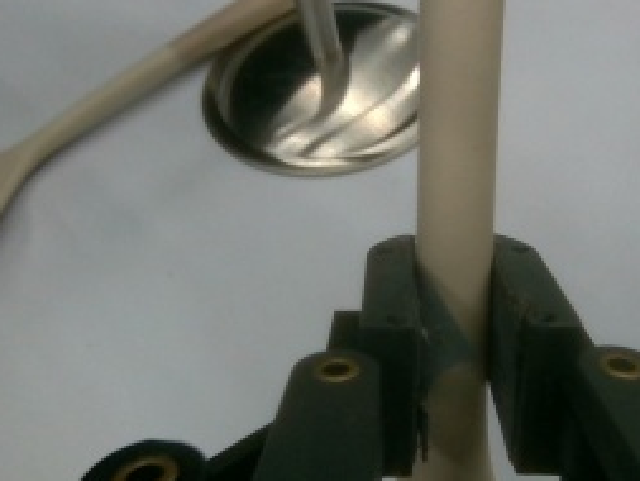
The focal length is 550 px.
<question>Range to point <115, 168>? In inches, please.</question>
<answer>12.1 inches</answer>
<question>Of point <82, 239> and point <99, 396>, which is a longer way from the camera?</question>
<answer>point <82, 239></answer>
<question>Measure how far point <99, 396> and point <572, 469> are from each other. In inches, please.</question>
<answer>8.3 inches</answer>
<question>Is the distance from the camera to point <79, 411> smaller than the distance from the camera to point <595, 439>? Write 1 for yes and 0 for no.</question>
<answer>0</answer>
